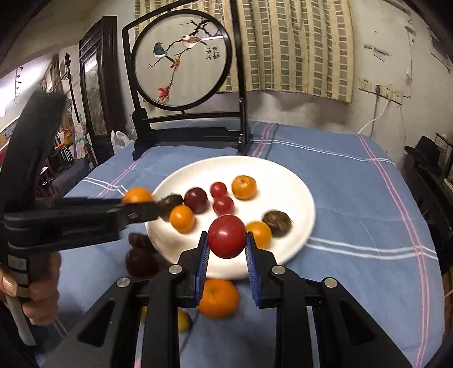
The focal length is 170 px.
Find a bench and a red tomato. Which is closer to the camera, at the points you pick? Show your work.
Bench: at (354, 198), depth ≈ 27.1 cm
Red tomato: at (227, 236), depth ≈ 10.6 cm
Compare the depths: 10.6 < 27.1
Closer to the camera: red tomato
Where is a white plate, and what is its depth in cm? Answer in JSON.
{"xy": [297, 187], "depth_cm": 27.4}
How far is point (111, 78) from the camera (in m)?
1.030
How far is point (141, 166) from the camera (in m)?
0.430
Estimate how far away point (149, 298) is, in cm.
5.8
